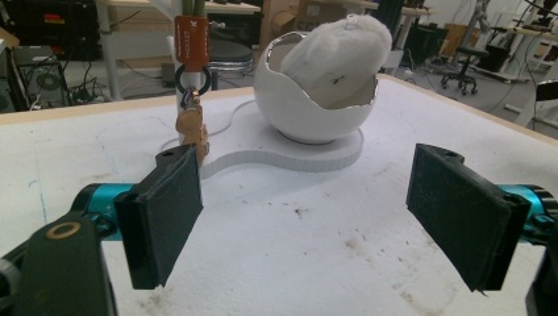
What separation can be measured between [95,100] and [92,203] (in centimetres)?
193.4

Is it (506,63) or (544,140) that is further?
(506,63)

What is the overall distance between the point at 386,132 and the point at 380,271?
0.833 feet

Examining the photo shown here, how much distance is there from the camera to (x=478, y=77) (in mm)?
3860

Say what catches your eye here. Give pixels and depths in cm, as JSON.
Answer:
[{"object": "orange tag", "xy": [191, 34], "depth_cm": 21.2}, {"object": "soft white wad", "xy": [340, 50], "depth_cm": 24.8}, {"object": "small brass-coloured padlock", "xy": [192, 132], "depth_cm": 24.6}]

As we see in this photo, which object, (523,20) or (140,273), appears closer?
(140,273)

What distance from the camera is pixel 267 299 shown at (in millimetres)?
178

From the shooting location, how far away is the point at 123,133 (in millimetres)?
312

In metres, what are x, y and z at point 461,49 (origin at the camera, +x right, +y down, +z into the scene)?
(2.068, -1.236, 3.221)

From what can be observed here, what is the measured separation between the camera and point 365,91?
0.33 metres

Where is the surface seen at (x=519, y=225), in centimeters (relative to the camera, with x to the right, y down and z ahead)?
(5.5, 1.6, 6.5)

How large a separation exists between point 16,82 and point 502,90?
4.52m

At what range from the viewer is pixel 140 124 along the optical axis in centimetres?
33.3

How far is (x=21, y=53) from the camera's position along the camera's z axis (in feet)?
4.22

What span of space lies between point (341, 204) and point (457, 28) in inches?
176.39

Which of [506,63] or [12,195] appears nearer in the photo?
[12,195]

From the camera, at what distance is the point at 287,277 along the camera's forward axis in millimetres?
193

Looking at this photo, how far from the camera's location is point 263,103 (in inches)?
11.82
